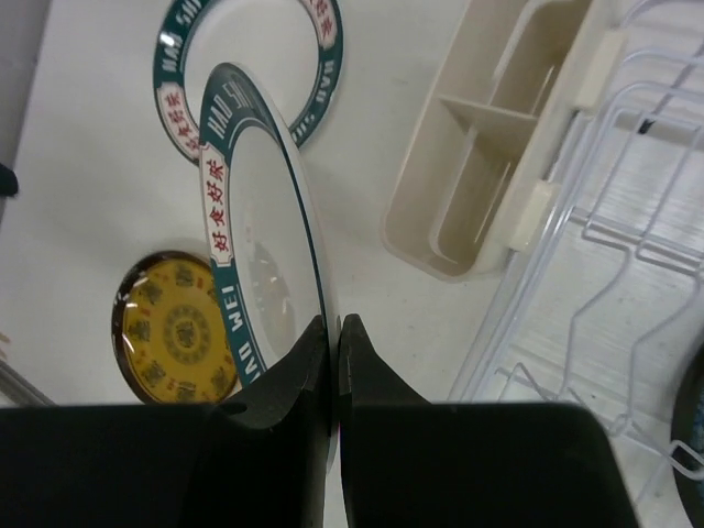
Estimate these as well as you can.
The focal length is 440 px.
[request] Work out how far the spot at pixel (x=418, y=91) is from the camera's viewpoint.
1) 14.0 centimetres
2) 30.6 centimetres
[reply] 2)
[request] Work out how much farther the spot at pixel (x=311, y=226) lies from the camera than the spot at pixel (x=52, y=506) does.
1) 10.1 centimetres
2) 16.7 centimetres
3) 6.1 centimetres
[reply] 1)
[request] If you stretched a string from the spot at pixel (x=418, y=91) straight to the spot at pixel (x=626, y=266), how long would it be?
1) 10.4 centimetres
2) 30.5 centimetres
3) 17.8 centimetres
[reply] 3)
